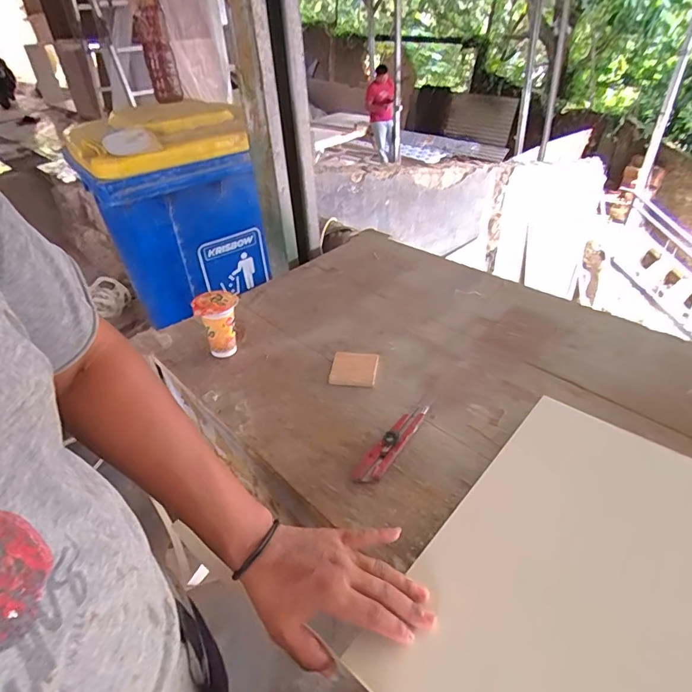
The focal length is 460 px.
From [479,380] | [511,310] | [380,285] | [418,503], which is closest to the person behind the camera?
[418,503]

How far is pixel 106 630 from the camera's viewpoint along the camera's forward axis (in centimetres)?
24.7

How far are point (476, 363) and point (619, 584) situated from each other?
0.337 metres

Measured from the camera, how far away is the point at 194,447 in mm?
391

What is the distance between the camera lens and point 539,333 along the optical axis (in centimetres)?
76.7

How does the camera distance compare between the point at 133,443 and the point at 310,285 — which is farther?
the point at 310,285

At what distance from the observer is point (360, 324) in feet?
2.672

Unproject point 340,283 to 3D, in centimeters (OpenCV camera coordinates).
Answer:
(-1.0, -12.8, 94.0)

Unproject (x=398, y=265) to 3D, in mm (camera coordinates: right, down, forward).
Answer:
(112, -172, 972)

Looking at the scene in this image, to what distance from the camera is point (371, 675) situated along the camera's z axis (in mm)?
357

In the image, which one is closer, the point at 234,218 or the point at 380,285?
the point at 380,285

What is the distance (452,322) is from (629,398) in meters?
0.293

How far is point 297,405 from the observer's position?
2.171 ft

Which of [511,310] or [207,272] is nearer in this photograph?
[511,310]

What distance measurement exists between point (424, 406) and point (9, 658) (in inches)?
20.03

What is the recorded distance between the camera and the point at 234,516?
0.388m

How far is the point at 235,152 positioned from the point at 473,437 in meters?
0.983

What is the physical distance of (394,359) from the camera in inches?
28.46

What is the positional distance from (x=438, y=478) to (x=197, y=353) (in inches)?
17.65

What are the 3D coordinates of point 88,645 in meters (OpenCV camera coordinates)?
(-0.133, 0.154, 0.235)

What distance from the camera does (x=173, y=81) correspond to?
1398mm

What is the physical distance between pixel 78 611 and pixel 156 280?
1140 millimetres

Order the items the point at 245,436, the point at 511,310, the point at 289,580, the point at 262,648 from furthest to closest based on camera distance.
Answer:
the point at 262,648 → the point at 511,310 → the point at 245,436 → the point at 289,580
